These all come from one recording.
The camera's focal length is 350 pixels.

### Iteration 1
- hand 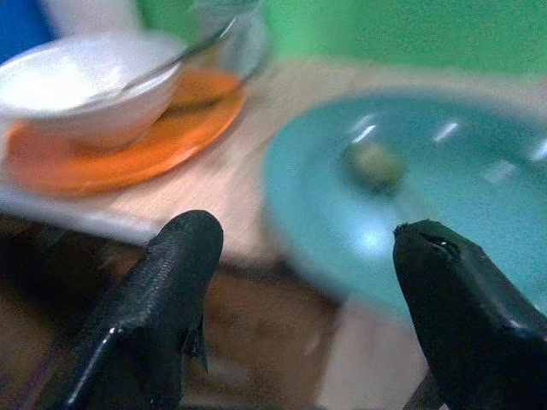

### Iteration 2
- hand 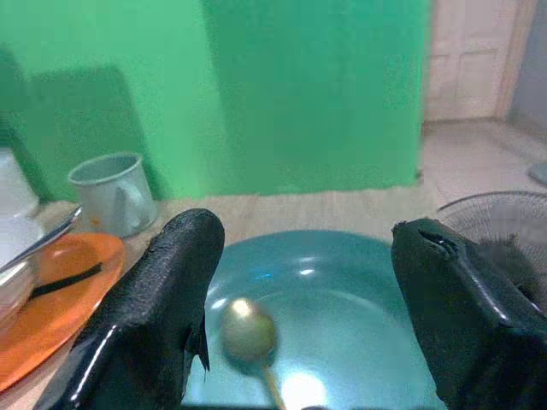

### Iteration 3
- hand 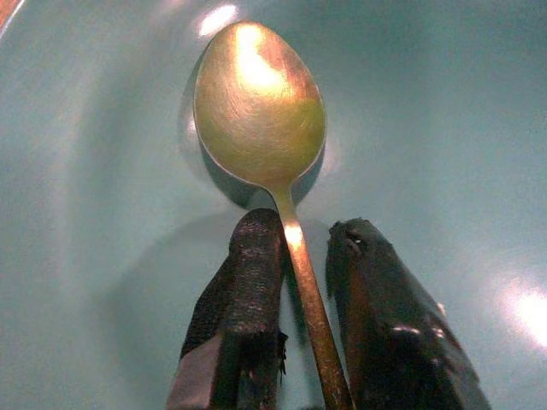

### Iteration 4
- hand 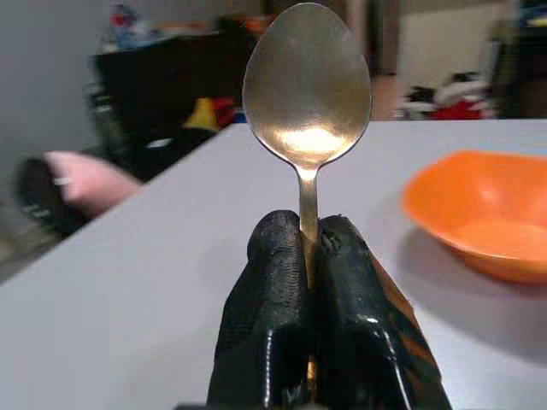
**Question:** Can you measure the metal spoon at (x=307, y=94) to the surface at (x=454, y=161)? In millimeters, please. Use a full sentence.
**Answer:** Going straight from the metal spoon at (x=307, y=94) to the surface at (x=454, y=161) covers 313 millimeters.

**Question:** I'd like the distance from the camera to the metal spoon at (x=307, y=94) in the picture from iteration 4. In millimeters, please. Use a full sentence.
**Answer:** The camera sees the metal spoon at (x=307, y=94) in the picture from iteration 4 at a depth of 114 millimeters.

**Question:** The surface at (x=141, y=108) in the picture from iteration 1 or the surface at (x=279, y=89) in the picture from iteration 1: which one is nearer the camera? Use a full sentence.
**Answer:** Between the surface at (x=141, y=108) in the picture from iteration 1 and the surface at (x=279, y=89) in the picture from iteration 1, the one closer to the camera is the surface at (x=141, y=108) in the picture from iteration 1.

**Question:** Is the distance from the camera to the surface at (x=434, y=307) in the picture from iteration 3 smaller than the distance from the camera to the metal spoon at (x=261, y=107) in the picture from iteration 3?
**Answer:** Yep

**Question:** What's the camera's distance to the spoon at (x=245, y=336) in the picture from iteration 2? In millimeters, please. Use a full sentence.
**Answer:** The camera is separated from the spoon at (x=245, y=336) in the picture from iteration 2 by 240 millimeters.

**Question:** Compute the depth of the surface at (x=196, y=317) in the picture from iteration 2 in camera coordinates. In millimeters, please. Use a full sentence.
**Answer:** The camera is separated from the surface at (x=196, y=317) in the picture from iteration 2 by 78 millimeters.

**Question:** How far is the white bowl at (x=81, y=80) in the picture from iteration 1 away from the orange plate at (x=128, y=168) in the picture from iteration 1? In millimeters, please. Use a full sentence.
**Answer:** The actual distance between the white bowl at (x=81, y=80) in the picture from iteration 1 and the orange plate at (x=128, y=168) in the picture from iteration 1 is close to 117 millimeters.

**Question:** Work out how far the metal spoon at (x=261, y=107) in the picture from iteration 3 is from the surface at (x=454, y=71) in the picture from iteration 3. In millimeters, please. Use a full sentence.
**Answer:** The segment joining the metal spoon at (x=261, y=107) in the picture from iteration 3 and the surface at (x=454, y=71) in the picture from iteration 3 has a length of 68 millimeters.

